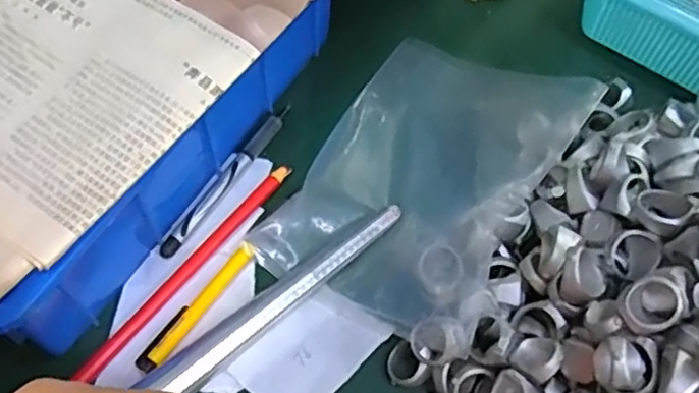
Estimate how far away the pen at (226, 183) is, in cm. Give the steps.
Edges: (288, 105), (160, 255)
Real size across the view ≈ 11.8 cm
Apparent size = √((288 − 160)² + (255 − 105)²) = 197 px
Focal length ≈ 670 px
Depth = focal length × real size / apparent size = 670 × 11.8 / 197 = 40.1 cm
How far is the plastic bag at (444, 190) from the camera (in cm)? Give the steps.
Edges: (543, 75), (395, 328)
Real size across the view ≈ 17.2 cm
Apparent size = √((543 − 395)² + (328 − 75)²) = 293 px
Depth = focal length × real size / apparent size = 670 × 17.2 / 293 = 39.3 cm
